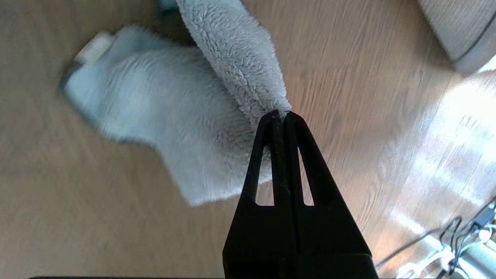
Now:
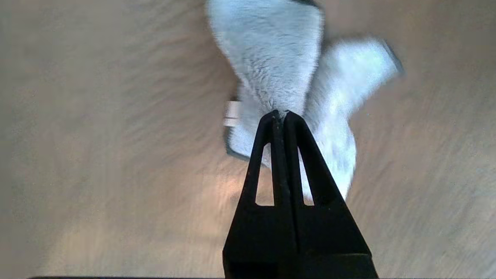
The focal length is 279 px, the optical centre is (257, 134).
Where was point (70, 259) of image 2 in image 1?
out of view
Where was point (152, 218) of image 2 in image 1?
out of view
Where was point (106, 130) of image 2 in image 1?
out of view
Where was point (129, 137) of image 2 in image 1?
out of view
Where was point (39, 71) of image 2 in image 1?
out of view
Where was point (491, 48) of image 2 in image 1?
out of view
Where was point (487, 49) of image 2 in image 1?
out of view
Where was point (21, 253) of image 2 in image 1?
out of view
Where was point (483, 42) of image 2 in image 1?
out of view
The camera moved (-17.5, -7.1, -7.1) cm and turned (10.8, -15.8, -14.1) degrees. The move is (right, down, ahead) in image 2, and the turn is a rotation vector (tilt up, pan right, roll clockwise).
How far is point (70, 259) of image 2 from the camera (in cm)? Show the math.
Match in image 1: out of view, so can't triangulate
Depth by eye ≈ 24.3 cm
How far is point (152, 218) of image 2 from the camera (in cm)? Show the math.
Match in image 1: out of view, so can't triangulate
Depth by eye ≈ 24.7 cm
